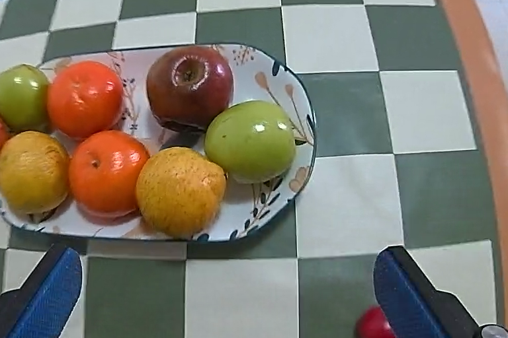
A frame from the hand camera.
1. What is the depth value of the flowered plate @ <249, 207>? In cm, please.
It's about 28.1 cm away.
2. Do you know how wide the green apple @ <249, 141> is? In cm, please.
6.0 cm
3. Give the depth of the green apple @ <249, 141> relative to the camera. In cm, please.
The camera is 25.3 cm from the green apple @ <249, 141>.
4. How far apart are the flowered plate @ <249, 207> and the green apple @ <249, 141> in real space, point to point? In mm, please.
About 54 mm.
